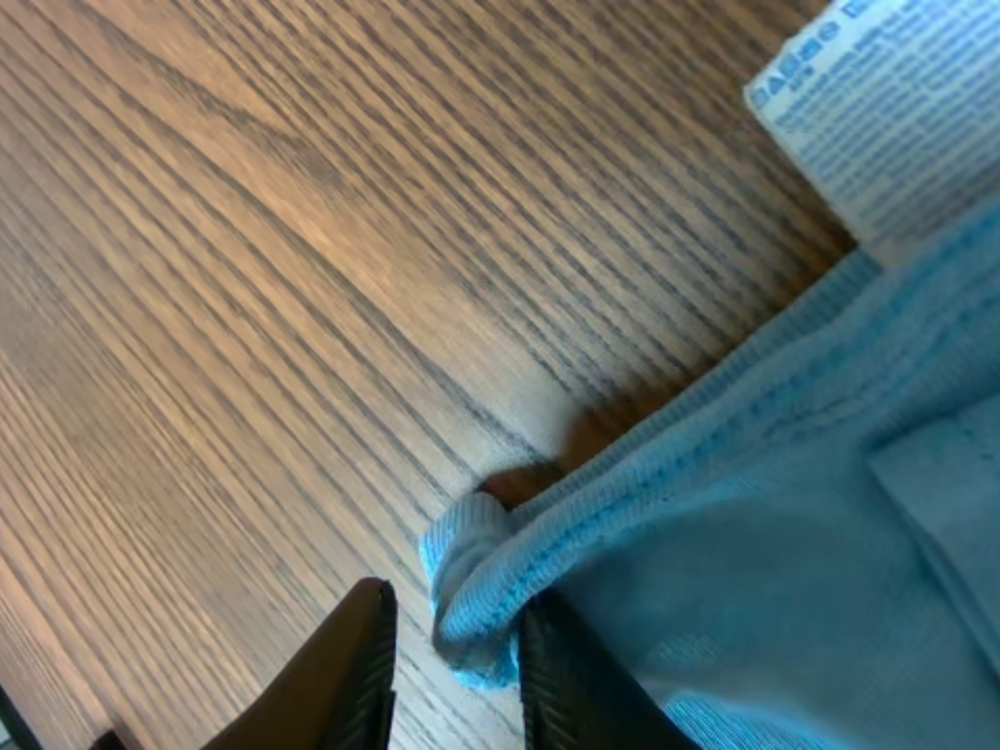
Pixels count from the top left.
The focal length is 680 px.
the white tag vs the blue fabric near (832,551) closer to fingers: the blue fabric
